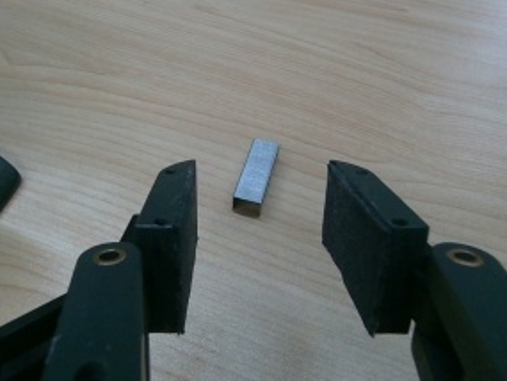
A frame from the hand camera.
<question>How wide is the staples, for grasping purposes?</question>
<answer>approx. 1.3 cm</answer>
<question>I want to know how far the staples is from the camera.</question>
<answer>approx. 16.9 cm</answer>
<question>real length of the staples?</question>
<answer>approx. 3.6 cm</answer>
